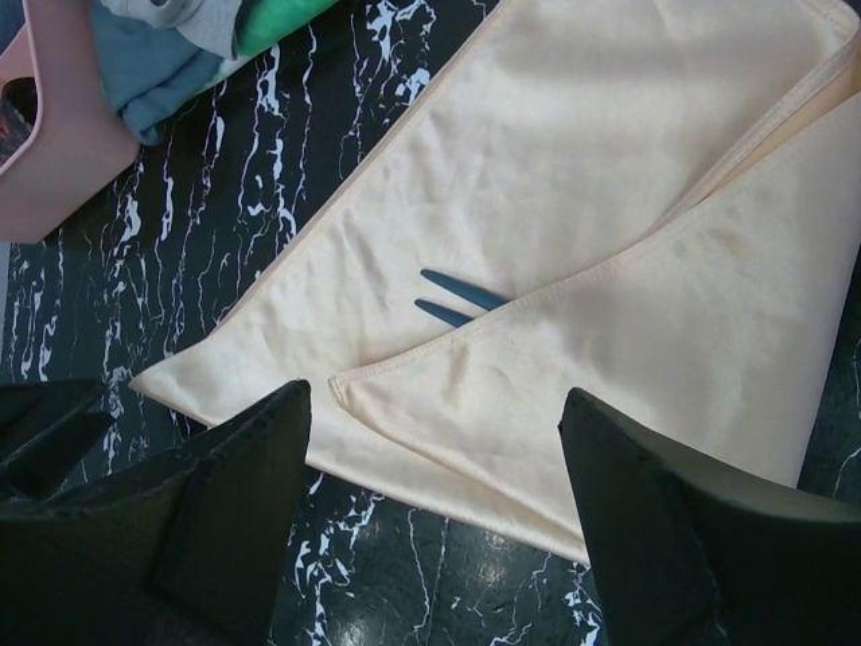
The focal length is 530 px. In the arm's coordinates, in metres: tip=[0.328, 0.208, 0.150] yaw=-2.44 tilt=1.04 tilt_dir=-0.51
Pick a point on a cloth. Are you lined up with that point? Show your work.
Cloth: at (632, 167)
Spot straight below the gripper: (572, 382)
Offset right in the image: about 0.033 m
Offset up in the image: about 0.101 m
Image right, in the arm's axes = (cos(yaw), sin(yaw)) = (cos(-2.44), sin(-2.44)) = (-0.764, -0.645)
Image up, in the arm's axes = (-sin(yaw), cos(yaw)) = (0.645, -0.764)
Move = offset right * image right + offset up * image up = 0.033 * (-0.764, -0.645) + 0.101 * (0.645, -0.764) = (0.040, -0.098) m
New position = tip + move = (0.328, 0.208) + (0.040, -0.098) = (0.368, 0.110) m
Length of the move = sqrt(0.040^2 + (-0.098)^2) = 0.106 m
Lined up (within 0.02 m)? 0.106 >= 0.02, so no
